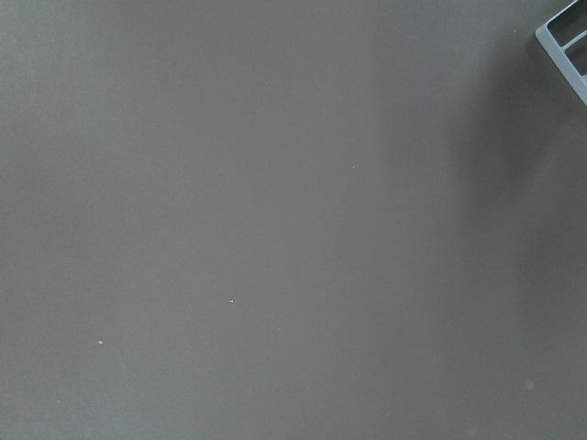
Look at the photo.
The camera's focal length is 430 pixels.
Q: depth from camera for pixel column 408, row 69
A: It's 36.5 cm away.
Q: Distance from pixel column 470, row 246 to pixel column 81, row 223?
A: I get 32.4 cm.
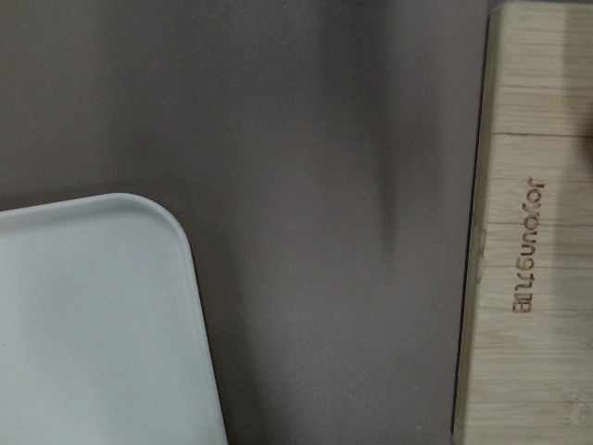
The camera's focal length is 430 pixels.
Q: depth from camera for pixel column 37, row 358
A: It's 24.1 cm away.
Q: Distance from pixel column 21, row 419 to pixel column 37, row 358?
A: I get 3.9 cm.
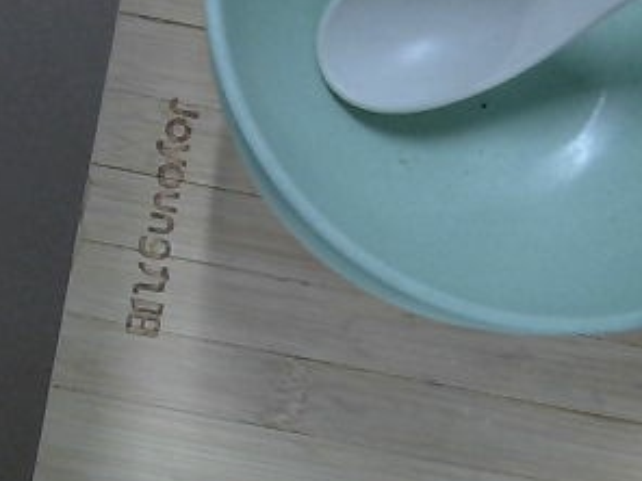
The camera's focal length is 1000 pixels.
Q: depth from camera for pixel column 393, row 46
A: It's 23.1 cm away.
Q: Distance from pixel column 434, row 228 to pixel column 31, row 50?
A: I get 14.9 cm.
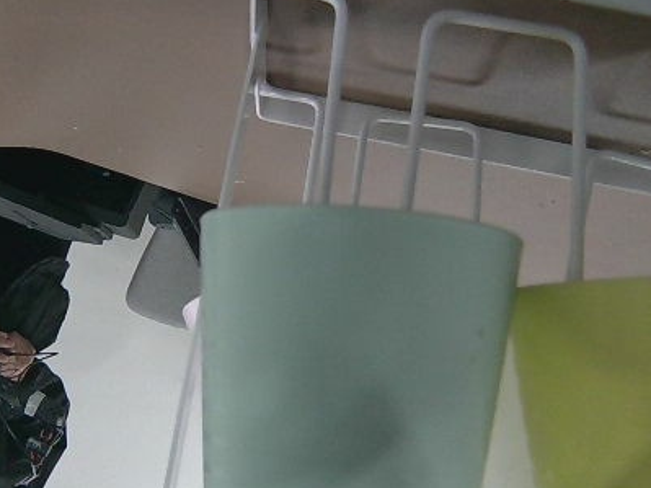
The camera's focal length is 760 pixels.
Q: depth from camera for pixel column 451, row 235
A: It's 14.8 cm away.
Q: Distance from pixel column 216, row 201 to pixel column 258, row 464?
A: I get 41.1 cm.
